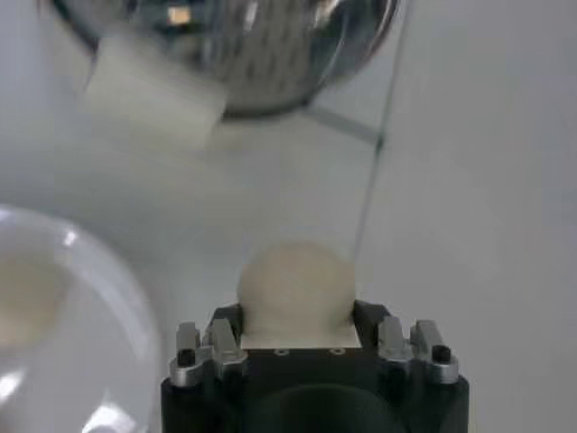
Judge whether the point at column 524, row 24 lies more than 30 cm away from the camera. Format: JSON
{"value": true}
